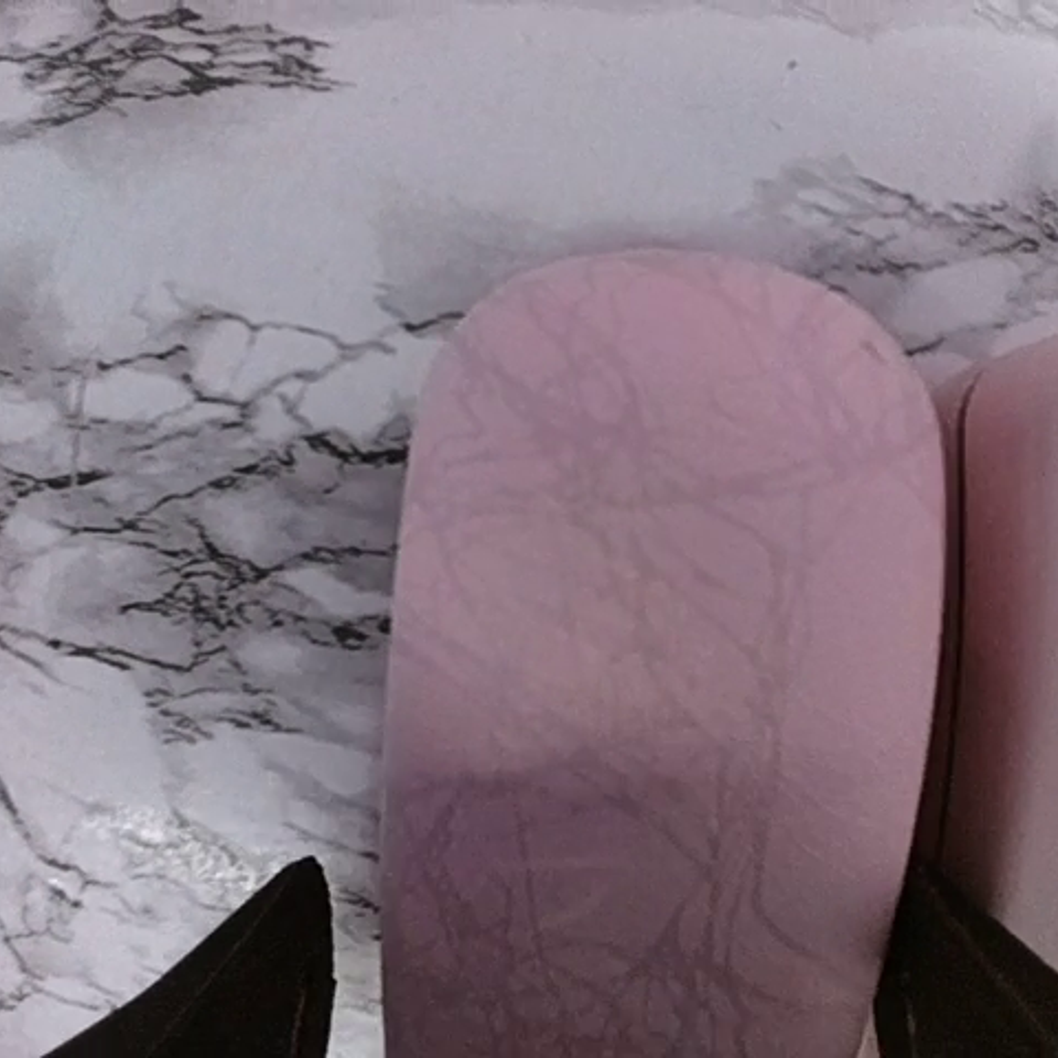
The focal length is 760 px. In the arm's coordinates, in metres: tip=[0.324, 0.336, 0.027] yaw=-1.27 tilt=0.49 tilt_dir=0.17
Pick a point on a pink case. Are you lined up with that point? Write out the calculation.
Pink case: pixel (668, 611)
Going straight down, the gripper lands at: (603, 908)
Gap right in the picture ≈ 0.006 m
Gap up in the picture ≈ 0.042 m
Picture right, in the arm's axes = (cos(yaw), sin(yaw)) = (cos(-1.27), sin(-1.27)) = (0.296, -0.955)
Picture up, in the arm's axes = (-sin(yaw), cos(yaw)) = (0.955, 0.296)
Move = gap right · picture right + gap up · picture up = 0.006 · (0.296, -0.955) + 0.042 · (0.955, 0.296) = (0.042, 0.007) m
Goal = tip + move = (0.324, 0.336) + (0.042, 0.007) = (0.366, 0.343) m
Length of the move = √(0.042² + 0.007²) = 0.043 m
Lined up (within 0.02 m)? 0.043 ≥ 0.02, so no
